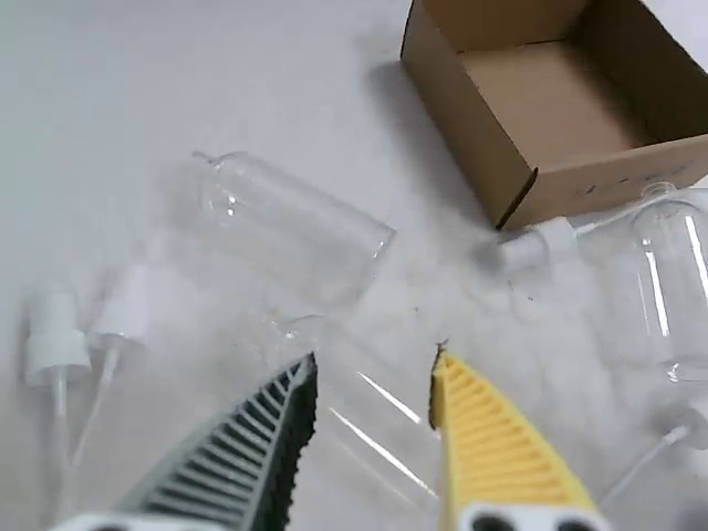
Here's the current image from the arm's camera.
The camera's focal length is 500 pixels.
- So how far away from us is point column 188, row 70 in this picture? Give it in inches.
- 12.2in
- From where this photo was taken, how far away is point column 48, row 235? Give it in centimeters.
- 23.9cm
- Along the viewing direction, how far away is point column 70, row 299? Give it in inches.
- 8.8in
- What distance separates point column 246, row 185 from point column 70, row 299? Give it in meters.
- 0.100m
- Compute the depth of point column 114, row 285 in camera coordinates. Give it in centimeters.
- 22.8cm
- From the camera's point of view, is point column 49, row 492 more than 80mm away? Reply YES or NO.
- YES
